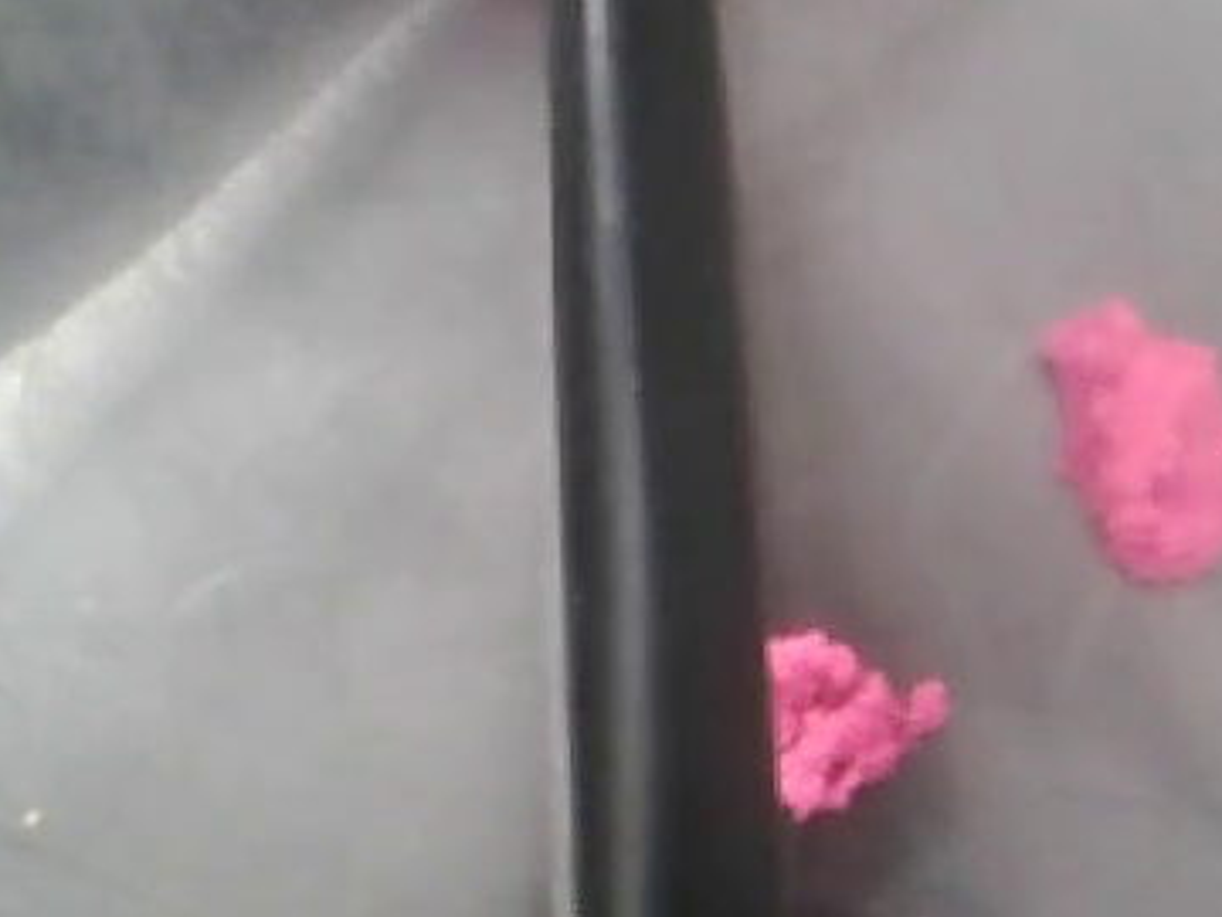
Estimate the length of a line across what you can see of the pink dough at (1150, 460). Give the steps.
Physical size ~ 2.2 cm
Opposite edges: (1127, 305), (1169, 583)
Apparent size = sqrt((1169 - 1127)**2 + (583 - 305)**2) = 281 px
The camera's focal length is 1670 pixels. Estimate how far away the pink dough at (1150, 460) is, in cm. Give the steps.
Depth = focal length * physical size / apparent size = 1670 * 2.2 / 281 = 13.1 cm
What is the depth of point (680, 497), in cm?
11.8
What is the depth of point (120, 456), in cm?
13.6
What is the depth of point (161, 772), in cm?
13.5
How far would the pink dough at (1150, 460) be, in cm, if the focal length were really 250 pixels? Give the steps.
Depth = focal length * physical size / apparent size = 250 * 2.2 / 281 = 2.0 cm
